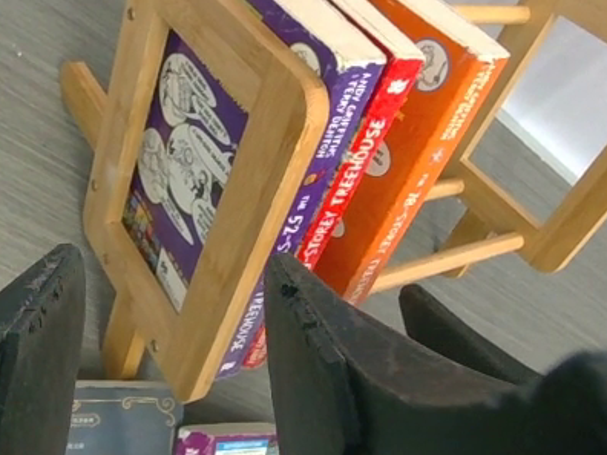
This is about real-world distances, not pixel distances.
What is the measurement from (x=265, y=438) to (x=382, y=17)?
0.294 meters

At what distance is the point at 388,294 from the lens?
614 millimetres

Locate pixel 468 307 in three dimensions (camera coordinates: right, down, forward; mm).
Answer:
(154, 75, 682)

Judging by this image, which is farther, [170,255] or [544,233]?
[544,233]

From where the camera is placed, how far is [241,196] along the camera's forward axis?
0.285 metres

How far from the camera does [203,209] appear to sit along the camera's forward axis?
1.075 ft

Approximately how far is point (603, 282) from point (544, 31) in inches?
15.84

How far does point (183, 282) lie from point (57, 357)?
24.8 cm

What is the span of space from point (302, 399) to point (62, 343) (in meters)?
0.045

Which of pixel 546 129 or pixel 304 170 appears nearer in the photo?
pixel 304 170

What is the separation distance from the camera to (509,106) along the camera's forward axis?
74.1cm

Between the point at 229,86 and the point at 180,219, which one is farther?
the point at 180,219

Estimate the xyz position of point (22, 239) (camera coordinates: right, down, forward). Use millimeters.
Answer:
(-180, 9, 402)

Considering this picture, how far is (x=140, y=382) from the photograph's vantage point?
40.9cm

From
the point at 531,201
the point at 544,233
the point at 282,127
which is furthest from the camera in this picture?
the point at 531,201

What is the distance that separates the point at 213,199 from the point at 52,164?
0.519 feet

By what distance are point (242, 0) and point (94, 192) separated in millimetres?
181

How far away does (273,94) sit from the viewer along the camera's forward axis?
0.254m

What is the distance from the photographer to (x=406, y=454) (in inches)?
2.24

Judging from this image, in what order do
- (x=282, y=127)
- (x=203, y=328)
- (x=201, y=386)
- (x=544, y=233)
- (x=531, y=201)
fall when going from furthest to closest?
(x=531, y=201) > (x=544, y=233) > (x=201, y=386) > (x=203, y=328) > (x=282, y=127)

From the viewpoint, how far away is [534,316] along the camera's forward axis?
2.466 feet

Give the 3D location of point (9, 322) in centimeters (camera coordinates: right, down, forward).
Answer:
(-4.3, 1.4, 9.3)

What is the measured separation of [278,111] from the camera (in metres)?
0.254
